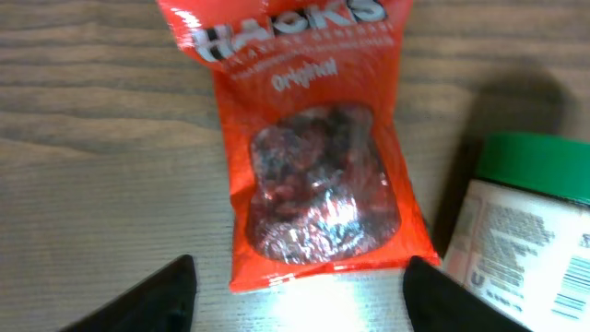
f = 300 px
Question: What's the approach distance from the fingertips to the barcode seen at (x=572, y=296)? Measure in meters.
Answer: About 0.012 m, forward only.

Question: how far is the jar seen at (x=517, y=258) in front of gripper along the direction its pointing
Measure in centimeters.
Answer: 2.5 cm or so.

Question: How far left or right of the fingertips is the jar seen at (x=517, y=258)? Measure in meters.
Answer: Should be 0.094 m to the right.

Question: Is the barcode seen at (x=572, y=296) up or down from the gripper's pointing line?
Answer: The gripper should go down.

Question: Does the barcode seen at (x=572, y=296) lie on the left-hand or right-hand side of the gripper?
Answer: Right.

